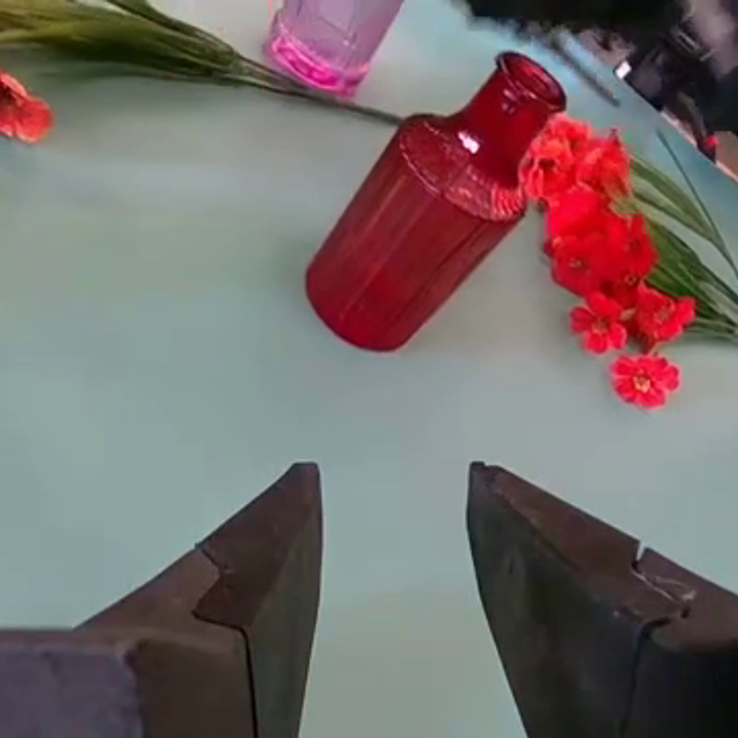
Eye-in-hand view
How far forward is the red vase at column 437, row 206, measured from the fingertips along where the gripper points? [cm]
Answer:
15.0 centimeters.
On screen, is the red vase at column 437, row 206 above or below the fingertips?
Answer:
Above.
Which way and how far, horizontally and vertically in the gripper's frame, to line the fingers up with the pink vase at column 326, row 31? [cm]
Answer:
Left: 1.9 centimeters, then up: 11.1 centimeters.
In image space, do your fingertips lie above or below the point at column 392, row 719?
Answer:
Above.
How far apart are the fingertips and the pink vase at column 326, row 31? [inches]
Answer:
13.5 inches.
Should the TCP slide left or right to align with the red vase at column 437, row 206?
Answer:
Right.
